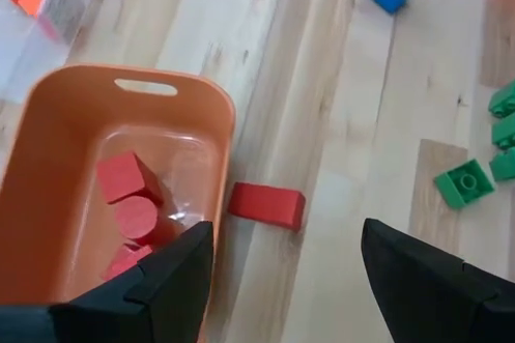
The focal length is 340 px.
With x increasing rightward, is the step dx from the image centre to the orange bin located at (x=51, y=243) positive?
No
Which side of the orange bin located at (x=51, y=243) would you tap to send it toward the middle of the picture, left or right?
Left
